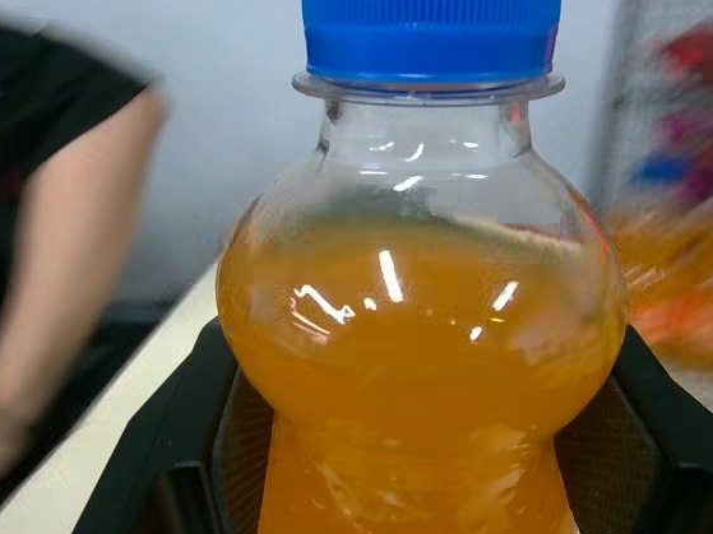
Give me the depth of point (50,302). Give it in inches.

Maybe 15.7 inches.

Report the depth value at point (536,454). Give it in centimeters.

It's 7.2 centimeters away.

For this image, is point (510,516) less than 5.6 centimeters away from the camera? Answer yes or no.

No.

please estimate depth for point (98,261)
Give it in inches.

I'd estimate 16.6 inches.

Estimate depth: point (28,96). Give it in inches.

About 15.3 inches.

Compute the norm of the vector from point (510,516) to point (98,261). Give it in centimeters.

Looks like 42.4 centimeters.

